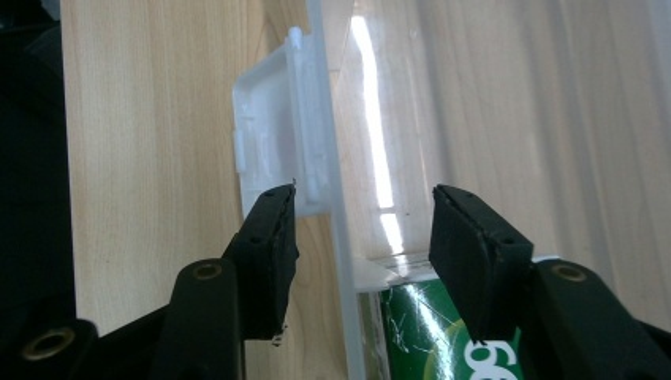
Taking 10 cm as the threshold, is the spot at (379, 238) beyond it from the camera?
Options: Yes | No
Yes
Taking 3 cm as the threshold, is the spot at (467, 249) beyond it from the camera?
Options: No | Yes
Yes
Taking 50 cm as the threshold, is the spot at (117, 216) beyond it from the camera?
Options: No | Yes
No
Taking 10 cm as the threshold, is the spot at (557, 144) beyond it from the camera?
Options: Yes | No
Yes
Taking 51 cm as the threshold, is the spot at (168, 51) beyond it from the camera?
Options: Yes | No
No
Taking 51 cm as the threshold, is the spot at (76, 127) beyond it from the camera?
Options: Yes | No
No
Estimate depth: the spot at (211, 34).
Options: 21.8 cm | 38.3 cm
21.8 cm
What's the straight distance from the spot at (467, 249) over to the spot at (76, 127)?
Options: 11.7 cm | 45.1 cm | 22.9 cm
22.9 cm
